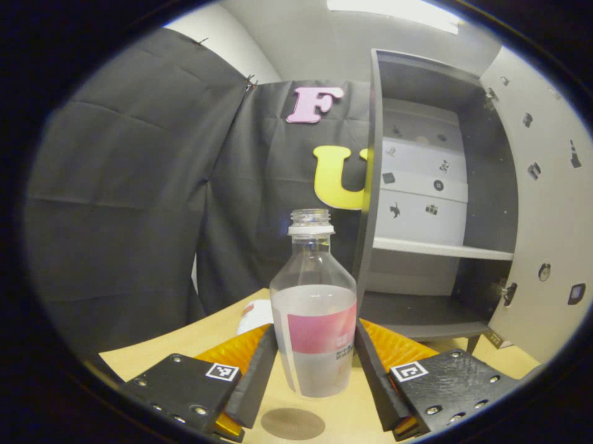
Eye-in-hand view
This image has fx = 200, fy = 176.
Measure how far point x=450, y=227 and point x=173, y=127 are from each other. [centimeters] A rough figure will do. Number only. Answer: 121
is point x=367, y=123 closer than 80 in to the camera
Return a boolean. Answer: True
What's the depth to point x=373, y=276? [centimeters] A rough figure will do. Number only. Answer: 57
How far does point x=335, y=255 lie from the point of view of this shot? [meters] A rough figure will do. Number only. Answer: 0.79
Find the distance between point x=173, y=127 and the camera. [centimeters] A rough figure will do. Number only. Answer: 68
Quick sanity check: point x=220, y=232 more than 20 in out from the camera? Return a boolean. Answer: True
